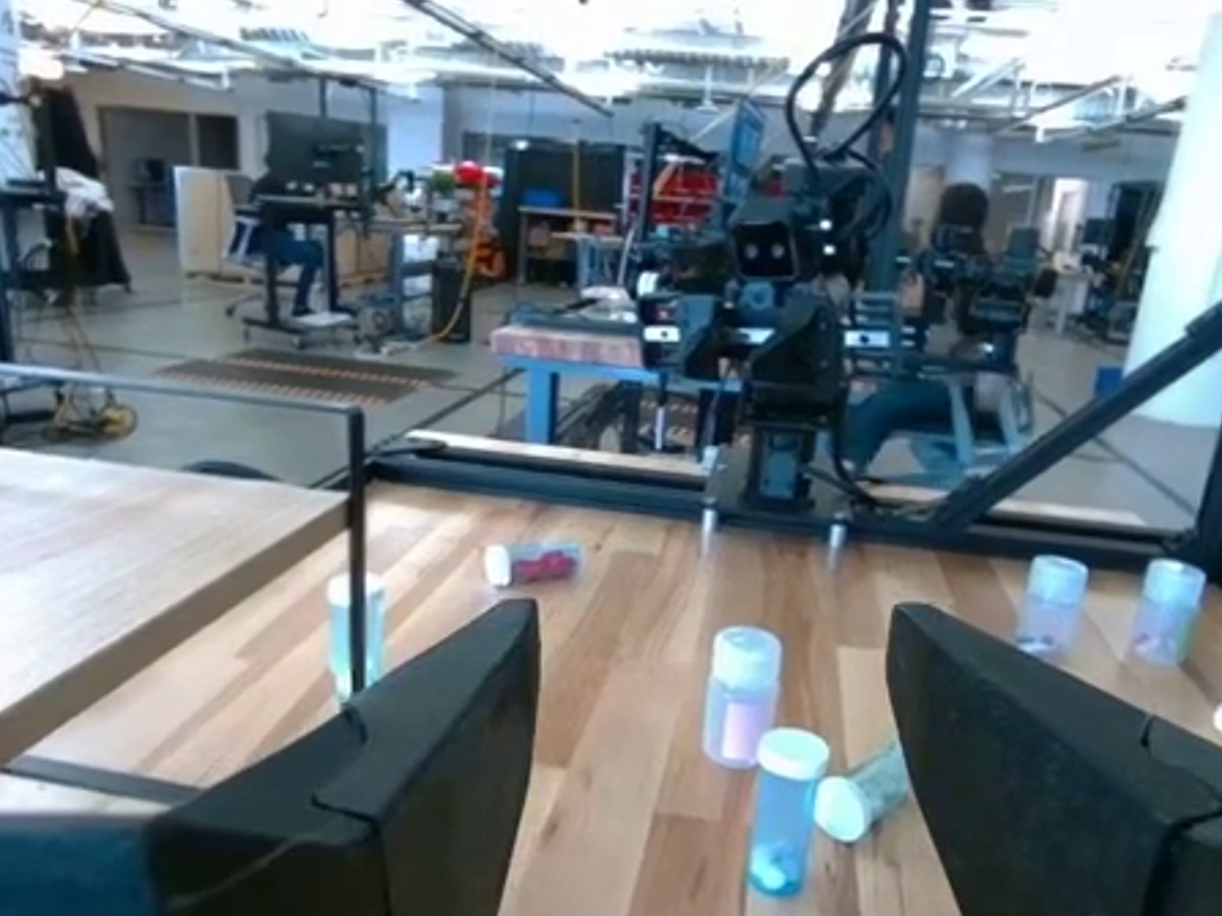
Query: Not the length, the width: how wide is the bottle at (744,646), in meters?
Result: 0.031 m
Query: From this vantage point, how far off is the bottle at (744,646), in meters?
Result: 0.421 m
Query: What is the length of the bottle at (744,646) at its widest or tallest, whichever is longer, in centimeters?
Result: 6.9 cm
